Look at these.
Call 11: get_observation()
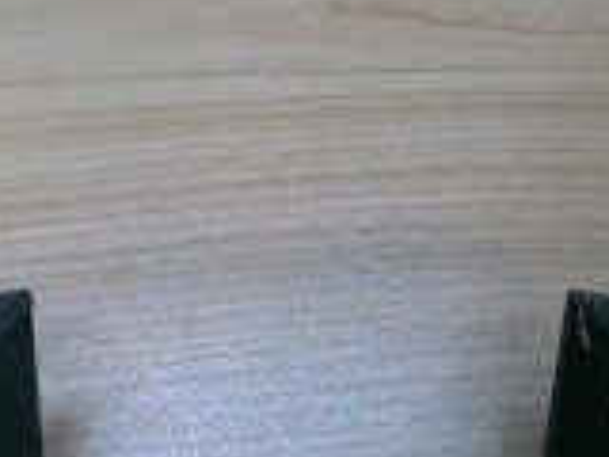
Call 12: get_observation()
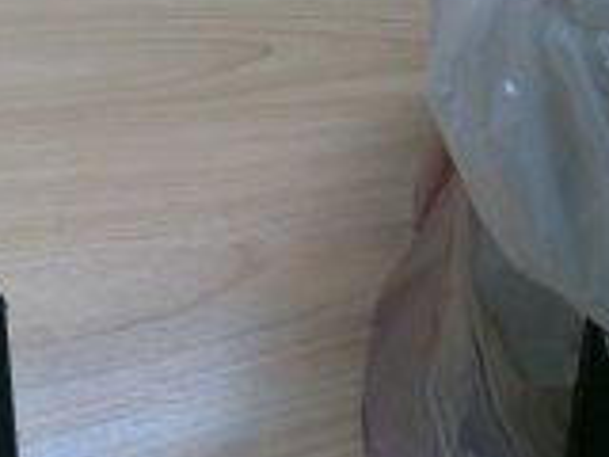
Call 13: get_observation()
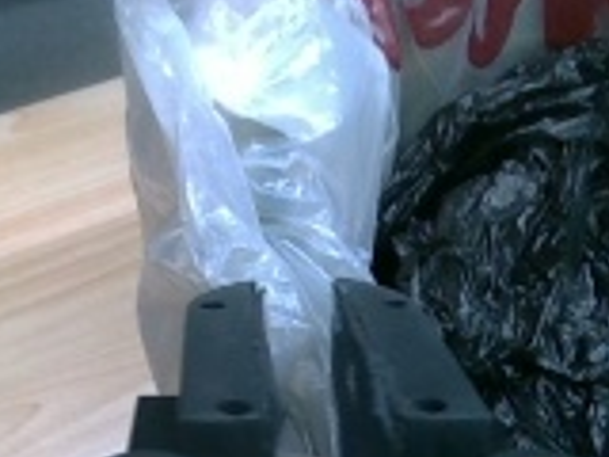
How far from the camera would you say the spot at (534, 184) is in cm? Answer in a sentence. The photo places the spot at (534, 184) at a depth of 21.8 centimeters.
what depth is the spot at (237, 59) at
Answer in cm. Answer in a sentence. The z-distance from the camera to the spot at (237, 59) is 14.5 centimeters.
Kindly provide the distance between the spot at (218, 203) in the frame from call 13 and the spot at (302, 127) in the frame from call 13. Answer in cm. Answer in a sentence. The distance separating the spot at (218, 203) in the frame from call 13 and the spot at (302, 127) in the frame from call 13 is roughly 2.8 centimeters.
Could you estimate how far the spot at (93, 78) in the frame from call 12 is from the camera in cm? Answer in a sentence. The spot at (93, 78) in the frame from call 12 appears at a camera distance of 19.1 centimeters.
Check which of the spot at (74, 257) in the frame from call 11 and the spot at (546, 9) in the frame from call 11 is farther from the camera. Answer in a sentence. Comparing the spot at (546, 9) in the frame from call 11 and the spot at (74, 257) in the frame from call 11, the more distant object is the spot at (546, 9) in the frame from call 11.
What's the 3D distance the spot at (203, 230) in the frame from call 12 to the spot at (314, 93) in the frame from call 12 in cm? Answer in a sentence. The spot at (203, 230) in the frame from call 12 and the spot at (314, 93) in the frame from call 12 sit about 5.3 centimeters from each other.
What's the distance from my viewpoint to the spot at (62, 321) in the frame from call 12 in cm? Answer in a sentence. The spot at (62, 321) in the frame from call 12 has a depth from the camera of 15.1 centimeters.
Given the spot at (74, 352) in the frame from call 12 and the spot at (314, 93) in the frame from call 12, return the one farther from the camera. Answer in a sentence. Of the spot at (74, 352) in the frame from call 12 and the spot at (314, 93) in the frame from call 12, the more remote from the camera is the spot at (314, 93) in the frame from call 12.
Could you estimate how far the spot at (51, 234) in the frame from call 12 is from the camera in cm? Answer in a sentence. The spot at (51, 234) in the frame from call 12 is at a depth of 16.2 centimeters.
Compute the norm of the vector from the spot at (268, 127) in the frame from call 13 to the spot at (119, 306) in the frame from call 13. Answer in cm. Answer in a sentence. The straight-line distance between the spot at (268, 127) in the frame from call 13 and the spot at (119, 306) in the frame from call 13 is 23.8 centimeters.
